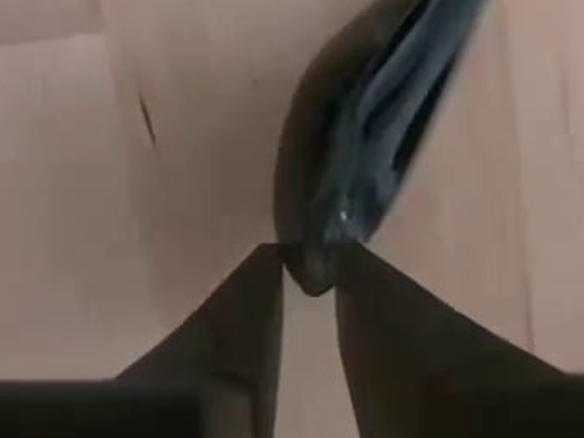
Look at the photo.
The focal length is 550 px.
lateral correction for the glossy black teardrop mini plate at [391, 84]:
Right.
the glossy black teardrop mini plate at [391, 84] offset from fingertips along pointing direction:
0.4 inches.
